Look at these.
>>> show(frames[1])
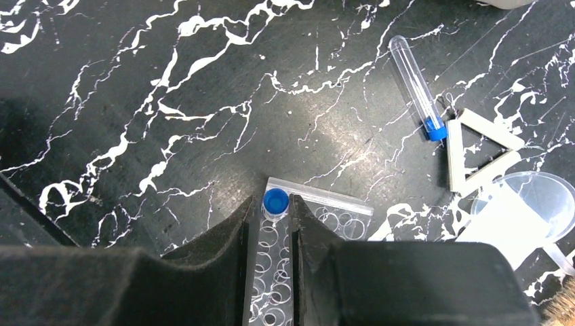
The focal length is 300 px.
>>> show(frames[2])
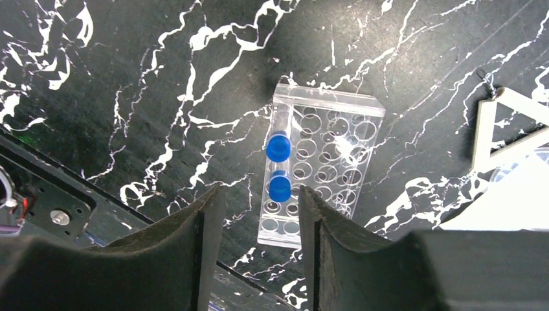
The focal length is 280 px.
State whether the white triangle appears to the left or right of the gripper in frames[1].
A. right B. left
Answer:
A.
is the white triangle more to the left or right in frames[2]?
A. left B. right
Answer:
B.
